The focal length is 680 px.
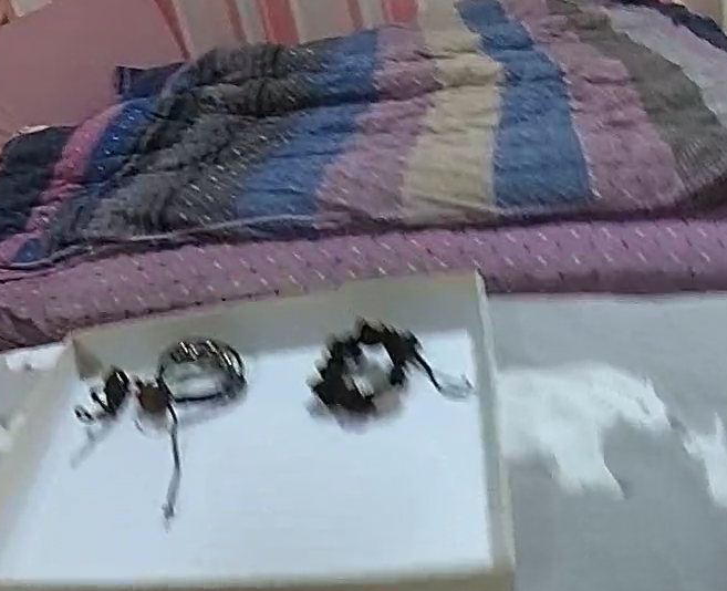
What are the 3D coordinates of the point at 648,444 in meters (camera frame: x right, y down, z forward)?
(0.163, 0.080, 0.358)

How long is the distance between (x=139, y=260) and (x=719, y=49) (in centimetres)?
165.2

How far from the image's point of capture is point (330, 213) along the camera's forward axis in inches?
47.80

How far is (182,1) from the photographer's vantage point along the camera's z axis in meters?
2.867

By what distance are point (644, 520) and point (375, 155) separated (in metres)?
1.113

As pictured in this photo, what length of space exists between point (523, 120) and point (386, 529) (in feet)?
3.893

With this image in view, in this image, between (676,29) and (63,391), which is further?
(676,29)

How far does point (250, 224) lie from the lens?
1253mm

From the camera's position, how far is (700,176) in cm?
102.9

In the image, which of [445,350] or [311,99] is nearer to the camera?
[445,350]

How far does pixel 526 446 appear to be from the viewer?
0.378 meters

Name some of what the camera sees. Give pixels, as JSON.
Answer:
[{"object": "tray", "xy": [483, 425]}]

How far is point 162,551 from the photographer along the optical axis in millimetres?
365

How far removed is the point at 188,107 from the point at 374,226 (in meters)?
0.949

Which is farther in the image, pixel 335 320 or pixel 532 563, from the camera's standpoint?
pixel 335 320

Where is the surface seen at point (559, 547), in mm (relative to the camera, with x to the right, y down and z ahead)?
(100, 125, 319)

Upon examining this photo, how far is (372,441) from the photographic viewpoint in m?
0.407

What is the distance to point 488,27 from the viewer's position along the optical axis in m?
2.159
